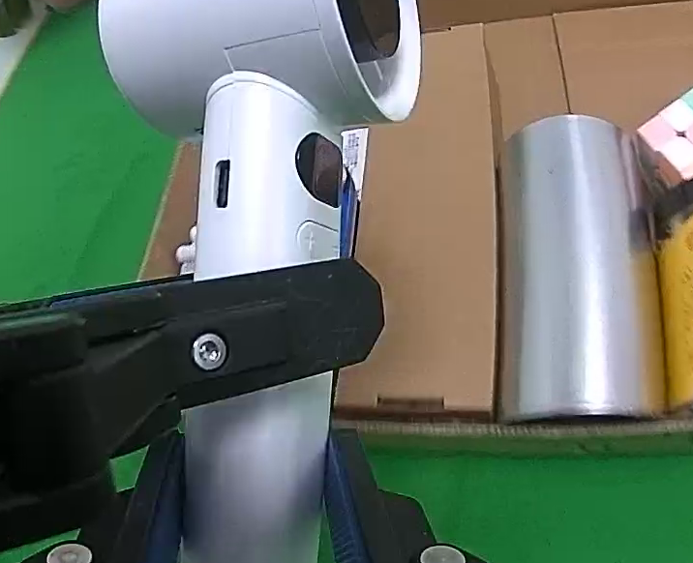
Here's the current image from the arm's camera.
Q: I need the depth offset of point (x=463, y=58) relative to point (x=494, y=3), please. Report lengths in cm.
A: -8.2 centimetres
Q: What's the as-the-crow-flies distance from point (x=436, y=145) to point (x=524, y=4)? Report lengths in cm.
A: 22.8 centimetres
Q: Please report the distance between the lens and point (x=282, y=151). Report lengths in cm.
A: 11.5 centimetres
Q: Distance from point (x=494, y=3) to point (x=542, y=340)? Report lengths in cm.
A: 35.5 centimetres
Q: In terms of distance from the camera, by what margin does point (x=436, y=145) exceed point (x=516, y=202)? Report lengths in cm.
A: 5.1 centimetres
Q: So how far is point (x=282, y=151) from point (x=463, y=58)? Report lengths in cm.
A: 35.0 centimetres
